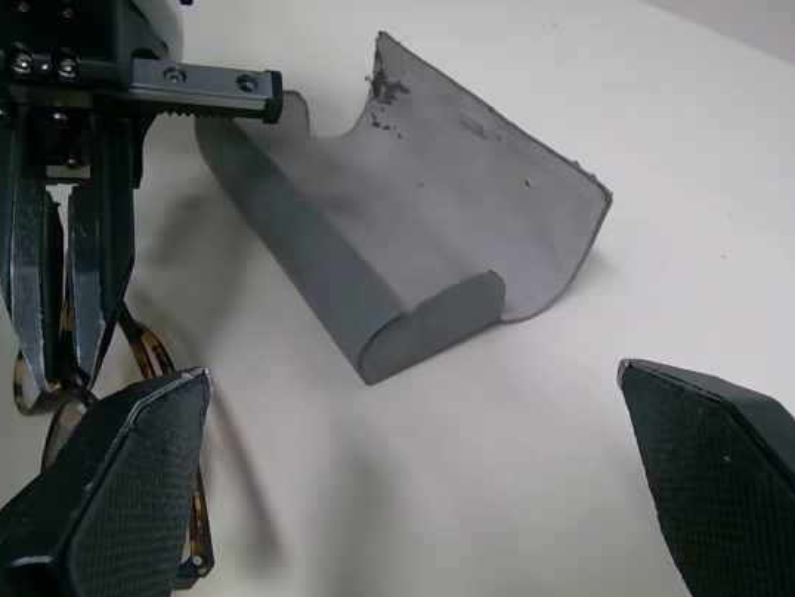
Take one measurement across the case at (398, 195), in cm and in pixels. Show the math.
Physical size ≈ 10.2 cm
Edge pixels: (288, 276), (505, 118)
Apparent size = √((505 − 288)² + (276 − 118)²) = 268 px
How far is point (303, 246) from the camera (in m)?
0.211
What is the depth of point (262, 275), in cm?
23.5
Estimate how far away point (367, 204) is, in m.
0.262
